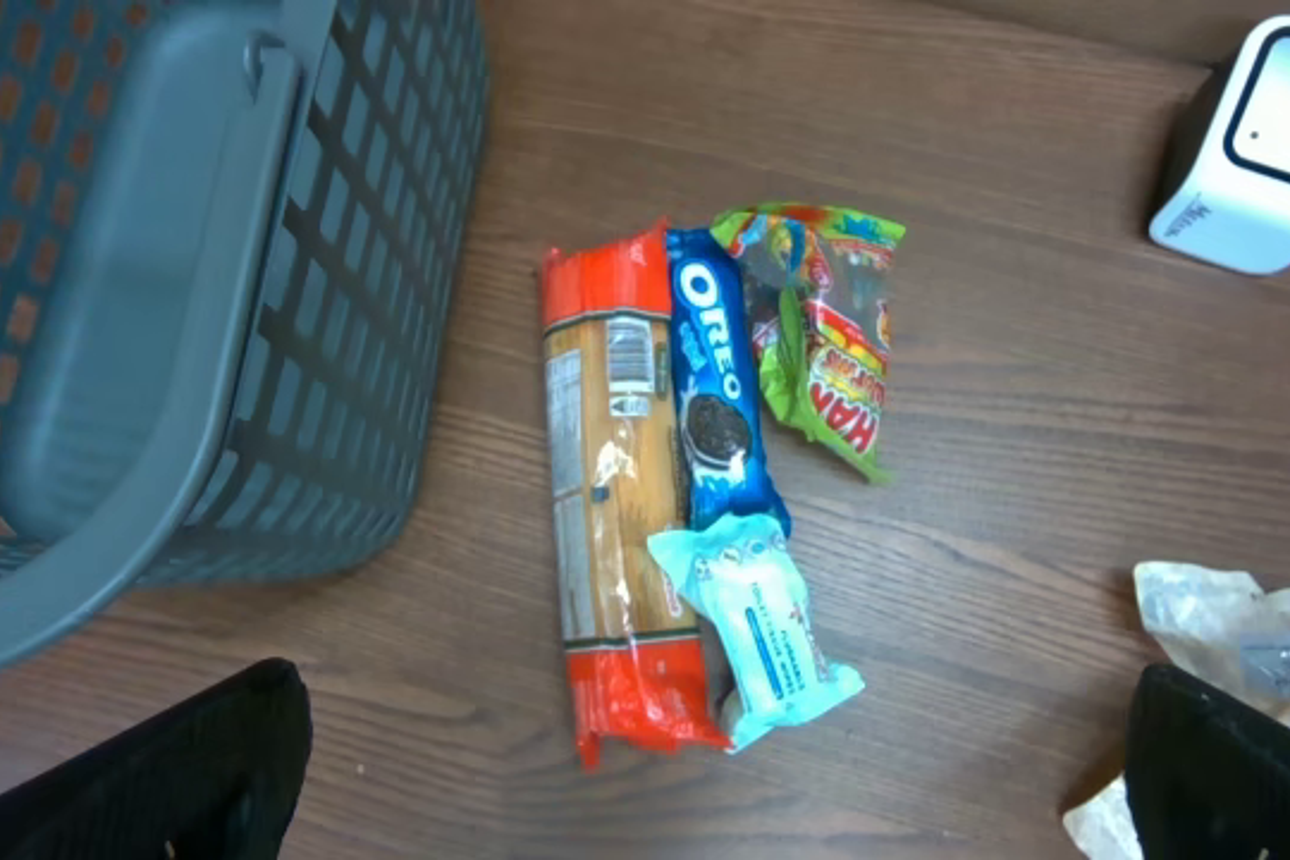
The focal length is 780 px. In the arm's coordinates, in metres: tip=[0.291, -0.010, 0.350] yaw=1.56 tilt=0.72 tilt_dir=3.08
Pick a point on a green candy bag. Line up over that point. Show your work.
Green candy bag: at (813, 252)
Where the gripper would land: (677, 658)
Error right in the image ≈ 0.071 m
Error up in the image ≈ 0.219 m
Image right, in the arm's axes = (cos(yaw), sin(yaw)) = (cos(1.56), sin(1.56)) = (0.011, 1.000)
Image up, in the arm's axes = (-sin(yaw), cos(yaw)) = (-1.000, 0.011)
Move = error right * image right + error up * image up = 0.071 * (0.011, 1.000) + 0.219 * (-1.000, 0.011) = (-0.218, 0.073) m
Goal = tip + move = (0.291, -0.010) + (-0.218, 0.073) = (0.073, 0.063) m
Distance to move = sqrt((-0.218)^2 + 0.073^2) = 0.230 m
Lined up already (within 0.02 m)? 0.230 >= 0.02, so no
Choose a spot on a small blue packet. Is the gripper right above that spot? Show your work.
Small blue packet: at (713, 366)
Where the gripper would land: (677, 658)
Error right in the image ≈ 0.017 m
Error up in the image ≈ 0.162 m
Image right, in the arm's axes = (cos(yaw), sin(yaw)) = (cos(1.56), sin(1.56)) = (0.011, 1.000)
Image up, in the arm's axes = (-sin(yaw), cos(yaw)) = (-1.000, 0.011)
Move = error right * image right + error up * image up = 0.017 * (0.011, 1.000) + 0.162 * (-1.000, 0.011) = (-0.162, 0.019) m
Goal = tip + move = (0.291, -0.010) + (-0.162, 0.019) = (0.129, 0.009) m
Distance to move = sqrt((-0.162)^2 + 0.019^2) = 0.163 m
Lined up (within 0.02 m)? 0.163 >= 0.02, so no
